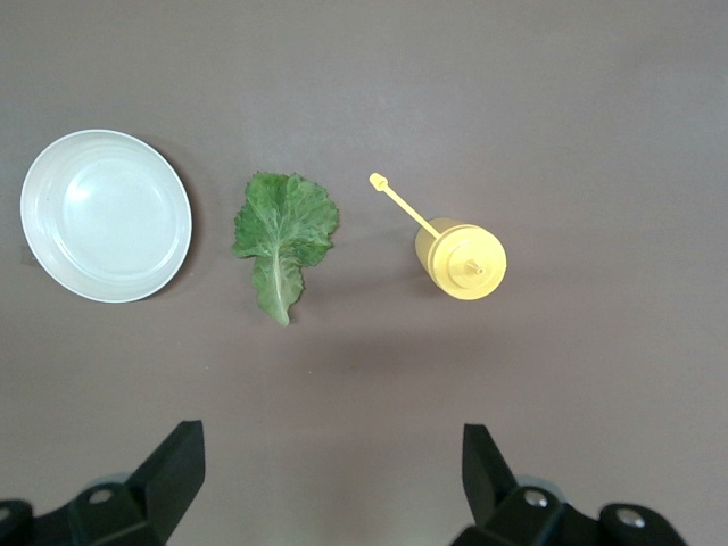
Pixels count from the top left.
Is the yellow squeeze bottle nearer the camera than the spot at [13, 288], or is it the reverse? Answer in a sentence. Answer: When the yellow squeeze bottle and the spot at [13, 288] are compared by distance to the camera, the closer is the yellow squeeze bottle.
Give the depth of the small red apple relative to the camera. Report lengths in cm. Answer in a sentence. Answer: I can't see the small red apple here.
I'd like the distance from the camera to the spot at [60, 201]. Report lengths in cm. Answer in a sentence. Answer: From where the picture was taken, the spot at [60, 201] is about 51.8 cm away.
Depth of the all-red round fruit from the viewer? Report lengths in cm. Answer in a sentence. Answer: No all-red round fruit in view, so I can't say.
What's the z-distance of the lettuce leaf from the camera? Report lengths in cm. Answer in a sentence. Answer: Looking through the camera, the lettuce leaf is about 50.8 cm away.
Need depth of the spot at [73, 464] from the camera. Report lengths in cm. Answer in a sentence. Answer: The z-distance from the camera to the spot at [73, 464] is 58.7 cm.
